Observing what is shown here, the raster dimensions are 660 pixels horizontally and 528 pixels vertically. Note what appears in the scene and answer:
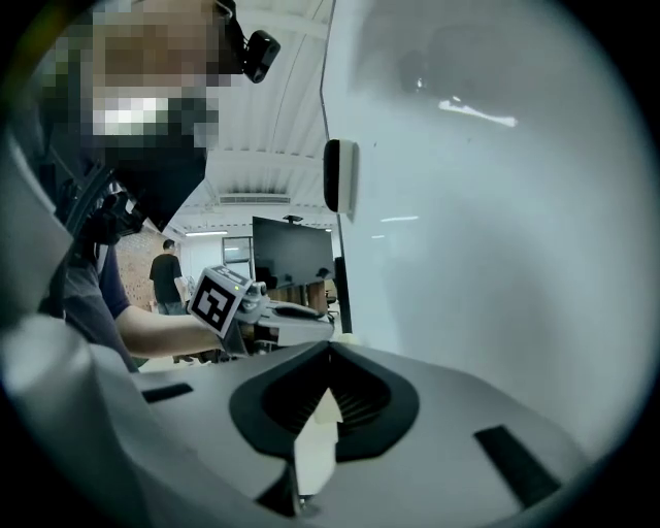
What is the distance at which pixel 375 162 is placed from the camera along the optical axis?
0.140 metres

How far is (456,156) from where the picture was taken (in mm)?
57

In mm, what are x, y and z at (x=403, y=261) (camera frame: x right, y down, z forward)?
(60, 0, 119)

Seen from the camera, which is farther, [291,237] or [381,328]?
[291,237]

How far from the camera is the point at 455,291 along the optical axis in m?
0.071

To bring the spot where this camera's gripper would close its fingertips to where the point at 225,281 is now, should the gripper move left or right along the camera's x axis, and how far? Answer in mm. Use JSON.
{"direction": "left", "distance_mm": 120}

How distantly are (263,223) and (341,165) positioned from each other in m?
1.383

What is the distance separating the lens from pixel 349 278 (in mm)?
295

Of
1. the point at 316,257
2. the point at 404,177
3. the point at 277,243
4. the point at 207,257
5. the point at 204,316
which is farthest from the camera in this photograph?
the point at 207,257

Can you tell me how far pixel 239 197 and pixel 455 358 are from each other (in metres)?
3.365

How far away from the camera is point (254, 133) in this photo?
153.6cm

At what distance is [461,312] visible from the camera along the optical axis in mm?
67

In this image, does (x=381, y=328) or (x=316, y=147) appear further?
(x=316, y=147)

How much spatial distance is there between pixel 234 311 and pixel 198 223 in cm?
462.8

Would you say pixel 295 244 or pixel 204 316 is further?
pixel 295 244

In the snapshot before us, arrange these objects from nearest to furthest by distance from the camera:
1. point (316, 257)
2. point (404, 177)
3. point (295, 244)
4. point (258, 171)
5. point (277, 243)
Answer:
point (404, 177) < point (277, 243) < point (295, 244) < point (316, 257) < point (258, 171)

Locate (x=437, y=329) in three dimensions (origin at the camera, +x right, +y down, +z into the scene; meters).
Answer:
(0.070, 0.044, 0.084)

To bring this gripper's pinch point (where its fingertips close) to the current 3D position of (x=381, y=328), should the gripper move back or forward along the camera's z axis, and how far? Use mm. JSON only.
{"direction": "forward", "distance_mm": 63}

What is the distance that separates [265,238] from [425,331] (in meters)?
1.495

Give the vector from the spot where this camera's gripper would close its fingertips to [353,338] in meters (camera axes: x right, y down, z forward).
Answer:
(0.052, 0.096, 0.173)

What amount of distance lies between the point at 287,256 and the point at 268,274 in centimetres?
30.1

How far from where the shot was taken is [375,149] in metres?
0.134

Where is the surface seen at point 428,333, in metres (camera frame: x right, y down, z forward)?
(0.069, 0.051, 0.092)

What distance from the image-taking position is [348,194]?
0.737 ft

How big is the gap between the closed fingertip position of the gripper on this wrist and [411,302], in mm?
74

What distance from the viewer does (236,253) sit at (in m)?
3.904

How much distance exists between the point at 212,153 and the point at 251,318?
8.498 ft
